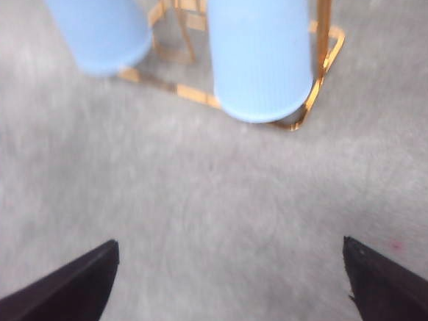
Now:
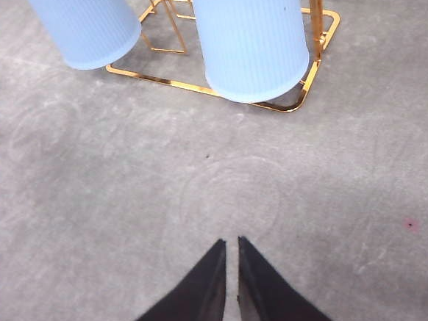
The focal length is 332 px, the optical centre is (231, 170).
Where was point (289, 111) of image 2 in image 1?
[290, 129]
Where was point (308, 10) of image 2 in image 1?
[315, 30]
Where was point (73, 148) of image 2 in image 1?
[81, 151]
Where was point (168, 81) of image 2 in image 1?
[176, 91]
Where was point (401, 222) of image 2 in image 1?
[388, 244]
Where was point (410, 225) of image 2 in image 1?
[396, 247]
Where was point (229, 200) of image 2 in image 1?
[230, 213]
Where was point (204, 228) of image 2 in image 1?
[206, 238]
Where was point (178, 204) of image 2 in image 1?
[181, 213]
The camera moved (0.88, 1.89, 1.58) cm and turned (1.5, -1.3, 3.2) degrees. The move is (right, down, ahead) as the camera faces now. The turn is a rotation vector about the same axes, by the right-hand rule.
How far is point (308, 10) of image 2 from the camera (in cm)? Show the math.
In image 1: (315, 30)
Lens distortion: small
Without the rotation = (315, 30) rotated by (-1.5, 1.3, -3.2) degrees = (314, 35)
Parallax in y = 35 − 10 = 25 px
Pixels from centre = 35 − 170 = -135 px
Depth = (focal length × move down − pixels from centre × move ahead) ÷ parallax = (332 × 1.89 − (-135) × 1.58) ÷ 25 = (627.48 − (-213.3)) ÷ 25 = 840.78 ÷ 25 = 33.6 cm
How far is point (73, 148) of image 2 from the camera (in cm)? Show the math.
In image 1: (81, 151)
Lens distortion: small
Without the rotation = (81, 151) rotated by (-1.5, 1.3, -3.2) degrees = (90, 168)
Parallax in y = 168 − 148 = 20 px
Pixels from centre = 168 − 170 = -2 px
Depth = (focal length × move down − pixels from centre × move ahead) ÷ parallax = (332 × 1.89 − (-2) × 1.58) ÷ 20 = (627.48 − (-3.16)) ÷ 20 = 630.64 ÷ 20 = 31.5 cm
